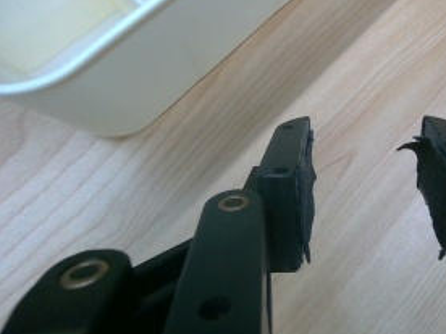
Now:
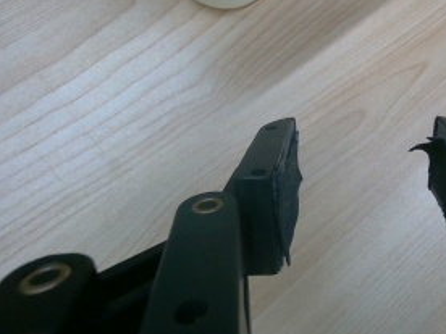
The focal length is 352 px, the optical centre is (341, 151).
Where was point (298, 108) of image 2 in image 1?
hidden
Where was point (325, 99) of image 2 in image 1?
hidden
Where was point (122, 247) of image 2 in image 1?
out of view
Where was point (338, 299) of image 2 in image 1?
out of view
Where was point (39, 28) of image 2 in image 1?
out of view
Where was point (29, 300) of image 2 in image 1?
on the gripper
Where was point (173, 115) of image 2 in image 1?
hidden
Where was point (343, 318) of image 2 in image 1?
out of view
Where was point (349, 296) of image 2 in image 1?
out of view
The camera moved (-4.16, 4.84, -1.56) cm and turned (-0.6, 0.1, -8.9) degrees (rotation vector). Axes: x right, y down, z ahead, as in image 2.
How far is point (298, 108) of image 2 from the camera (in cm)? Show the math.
Match in image 1: hidden, so can't triangulate
Depth by eye ≈ 18.8 cm
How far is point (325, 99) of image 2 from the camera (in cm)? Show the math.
Match in image 1: hidden, so can't triangulate
Depth by eye ≈ 19.2 cm
